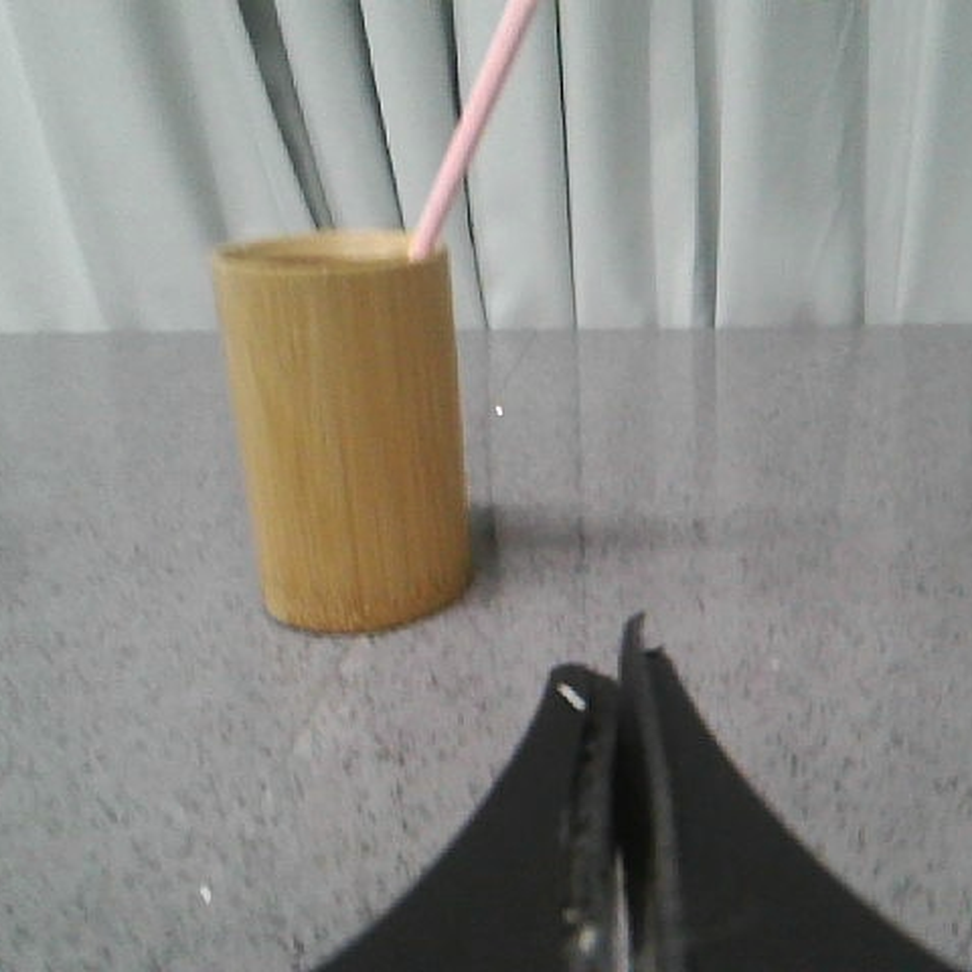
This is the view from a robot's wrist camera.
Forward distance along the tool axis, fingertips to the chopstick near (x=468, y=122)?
about 24.2 cm
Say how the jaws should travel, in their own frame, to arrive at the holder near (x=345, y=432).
8.8 cm to the left, 3.6 cm down, 21.7 cm forward
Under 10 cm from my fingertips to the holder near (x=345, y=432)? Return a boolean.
false
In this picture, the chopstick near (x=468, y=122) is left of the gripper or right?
left
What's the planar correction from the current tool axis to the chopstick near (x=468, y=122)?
4.6 cm to the left, 6.0 cm up
